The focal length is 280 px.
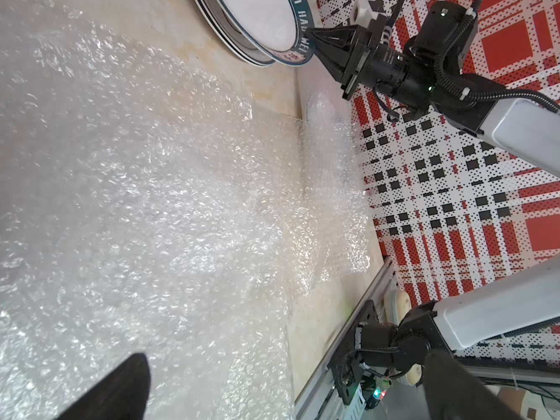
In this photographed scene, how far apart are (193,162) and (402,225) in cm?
60.5

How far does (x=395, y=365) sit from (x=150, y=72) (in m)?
0.476

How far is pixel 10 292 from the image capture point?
16.9 cm

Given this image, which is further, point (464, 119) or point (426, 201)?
point (426, 201)

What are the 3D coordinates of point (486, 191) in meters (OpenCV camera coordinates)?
(0.456, -0.039, 0.618)

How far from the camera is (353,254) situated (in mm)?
538

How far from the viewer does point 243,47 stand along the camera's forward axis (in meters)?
0.375

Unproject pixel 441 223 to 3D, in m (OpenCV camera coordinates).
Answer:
(0.391, 0.031, 0.679)

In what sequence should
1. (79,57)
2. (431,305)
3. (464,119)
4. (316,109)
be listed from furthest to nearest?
(316,109) > (431,305) > (464,119) > (79,57)

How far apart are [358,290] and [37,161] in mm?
526

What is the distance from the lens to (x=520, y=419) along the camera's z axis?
66 mm

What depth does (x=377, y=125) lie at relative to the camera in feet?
2.375

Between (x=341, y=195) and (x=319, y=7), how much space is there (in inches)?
20.14

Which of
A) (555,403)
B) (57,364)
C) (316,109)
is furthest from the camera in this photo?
(555,403)

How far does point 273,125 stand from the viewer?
1.421 feet

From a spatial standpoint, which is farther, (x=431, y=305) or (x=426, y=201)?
(x=426, y=201)

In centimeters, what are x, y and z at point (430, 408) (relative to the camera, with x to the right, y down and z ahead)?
(4.9, 6.1, 9.2)

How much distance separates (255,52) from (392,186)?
48.7 cm

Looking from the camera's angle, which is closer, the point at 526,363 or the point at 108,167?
the point at 108,167

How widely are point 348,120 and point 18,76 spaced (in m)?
0.535

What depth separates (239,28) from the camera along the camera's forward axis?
0.338 meters

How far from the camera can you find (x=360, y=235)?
0.579m

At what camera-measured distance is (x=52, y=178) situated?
195 millimetres
